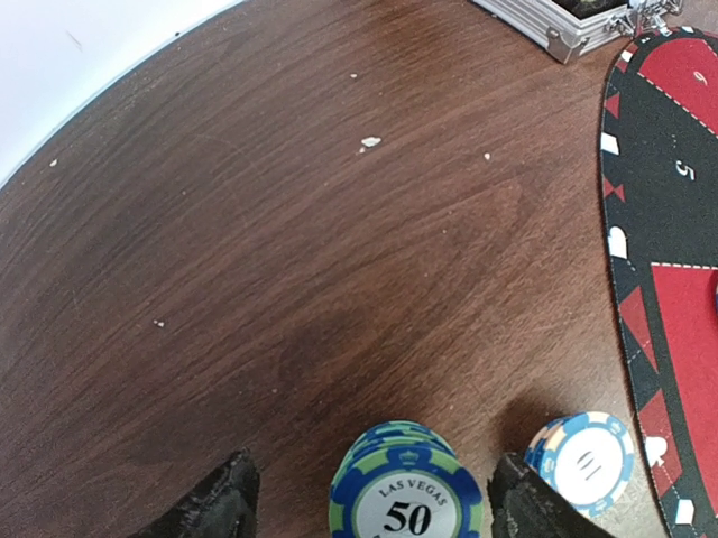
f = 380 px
pixel x=381, y=498-to-pixel x=386, y=392 depth gap: 0.054 meters
pixel x=470, y=361 camera depth: 0.139 meters
estimated depth of pixel x=638, y=148: 0.161 meters
pixel x=689, y=191 depth (from camera): 0.153 meters
Euclidean distance pixel x=107, y=469 to pixel x=689, y=191: 0.329 meters
pixel x=64, y=86 farther than pixel x=107, y=469 by: 0.063 meters
pixel x=470, y=361 → pixel x=386, y=392 length: 0.034 meters
